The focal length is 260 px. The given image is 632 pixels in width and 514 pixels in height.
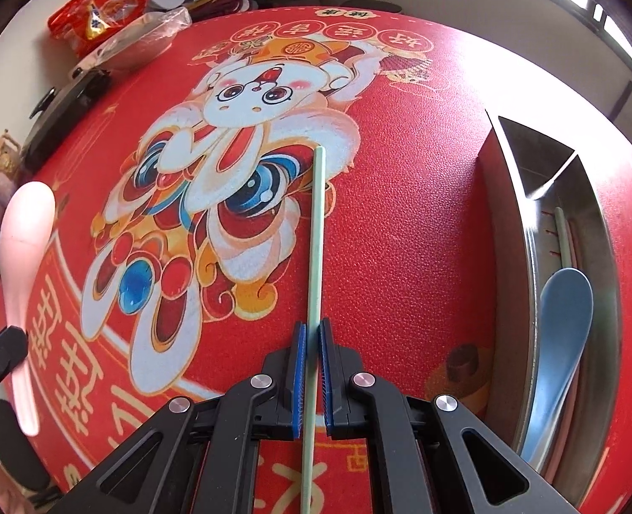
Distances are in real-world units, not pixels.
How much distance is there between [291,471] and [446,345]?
103 mm

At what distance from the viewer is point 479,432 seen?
0.156 feet

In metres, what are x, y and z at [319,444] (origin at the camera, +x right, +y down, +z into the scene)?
(0.002, 0.092, 0.105)

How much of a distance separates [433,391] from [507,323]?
0.051m

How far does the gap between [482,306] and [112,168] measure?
1.081 ft

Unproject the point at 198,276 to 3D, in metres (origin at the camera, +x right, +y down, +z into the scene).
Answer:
(-0.069, 0.011, 0.143)

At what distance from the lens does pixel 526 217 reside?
0.306ft

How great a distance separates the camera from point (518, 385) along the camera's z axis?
76 mm

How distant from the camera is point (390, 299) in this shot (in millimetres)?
128

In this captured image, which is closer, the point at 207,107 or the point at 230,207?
the point at 230,207

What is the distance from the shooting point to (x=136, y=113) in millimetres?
227

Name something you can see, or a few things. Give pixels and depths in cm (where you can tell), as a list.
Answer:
- pale green chopstick [317,224]: 14.2 cm
- steel utensil tray [522,241]: 9.5 cm
- blue spoon [564,309]

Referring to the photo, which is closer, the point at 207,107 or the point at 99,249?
the point at 99,249

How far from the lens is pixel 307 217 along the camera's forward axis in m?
0.148

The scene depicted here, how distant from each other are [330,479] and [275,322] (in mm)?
91

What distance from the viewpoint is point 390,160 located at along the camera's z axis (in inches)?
6.22

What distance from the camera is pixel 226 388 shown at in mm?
119

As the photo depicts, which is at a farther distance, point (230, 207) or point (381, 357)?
point (230, 207)
